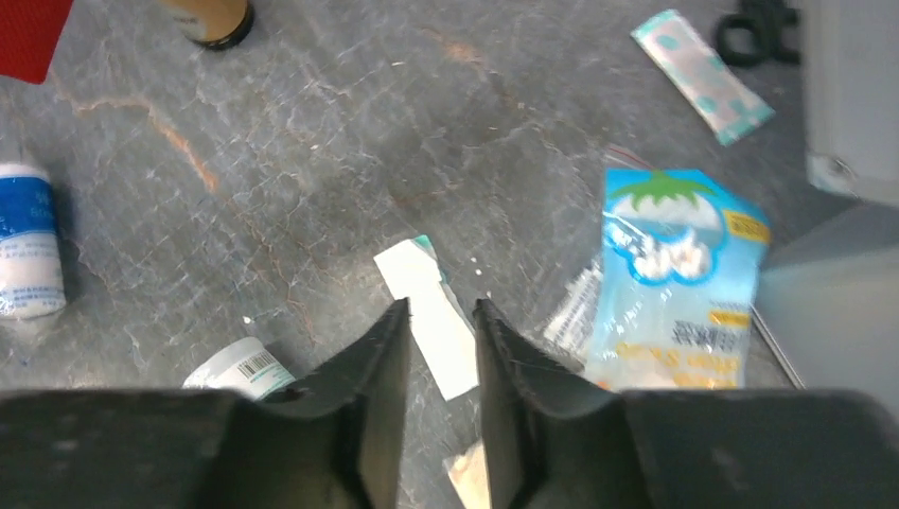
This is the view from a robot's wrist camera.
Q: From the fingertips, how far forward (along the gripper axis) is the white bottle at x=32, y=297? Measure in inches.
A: 2.0 in
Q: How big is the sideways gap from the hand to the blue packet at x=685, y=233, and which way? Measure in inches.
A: 4.7 in right
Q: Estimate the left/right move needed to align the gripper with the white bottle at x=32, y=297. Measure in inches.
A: 8.4 in left
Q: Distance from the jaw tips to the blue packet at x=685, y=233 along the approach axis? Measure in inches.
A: 2.7 in
